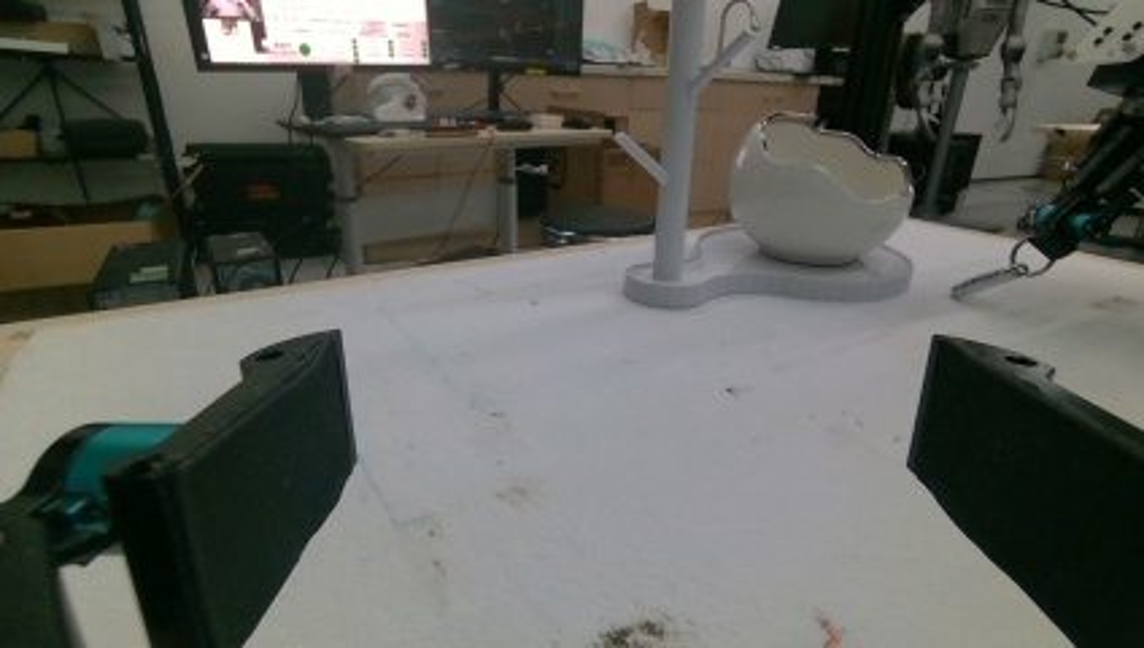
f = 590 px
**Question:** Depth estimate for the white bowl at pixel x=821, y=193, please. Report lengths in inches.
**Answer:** roughly 16 inches

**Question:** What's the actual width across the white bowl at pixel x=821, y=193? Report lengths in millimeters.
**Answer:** roughly 126 millimeters

